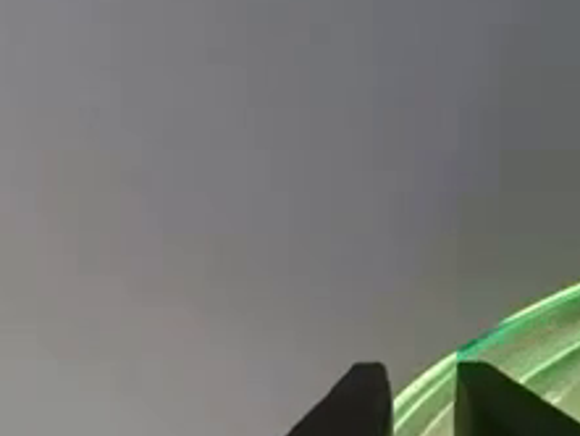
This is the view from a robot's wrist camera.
[INFO] depth gap the surface at x=35, y=350 vs the surface at x=156, y=203: 0.027 metres
[INFO] straight-line distance the surface at x=30, y=248 to the surface at x=156, y=203: 0.026 metres
[INFO] 3D dist the surface at x=410, y=158 to the surface at x=106, y=80: 0.042 metres
[INFO] lens-to-surface at x=30, y=248 distance: 0.137 metres
